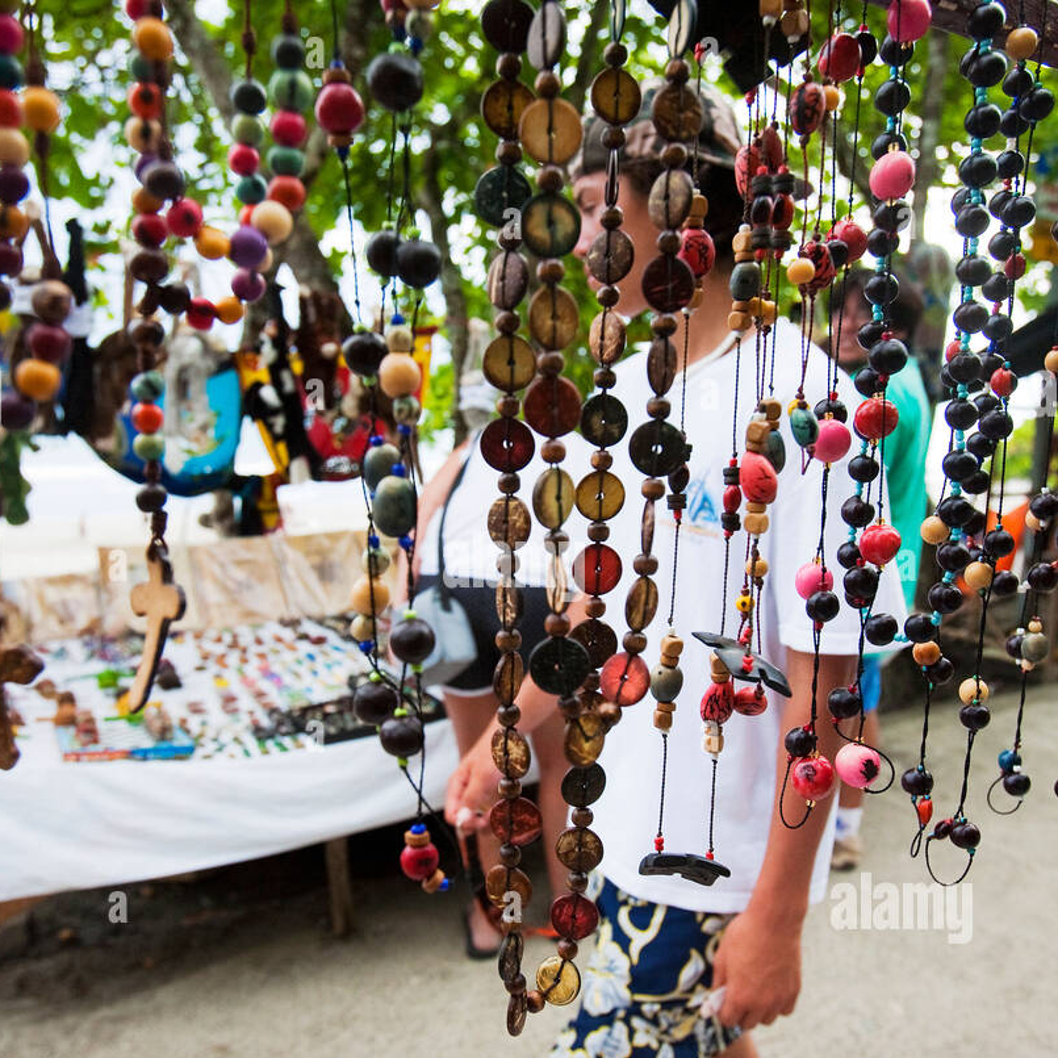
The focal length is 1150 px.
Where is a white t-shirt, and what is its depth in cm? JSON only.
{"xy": [702, 610], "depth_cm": 156.7}
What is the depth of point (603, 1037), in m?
1.648
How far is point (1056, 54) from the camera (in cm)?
133.0
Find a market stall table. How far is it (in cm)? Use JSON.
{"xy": [136, 790], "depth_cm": 279.2}
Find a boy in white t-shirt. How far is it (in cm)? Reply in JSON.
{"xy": [694, 811], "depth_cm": 158.4}
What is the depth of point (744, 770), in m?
1.585
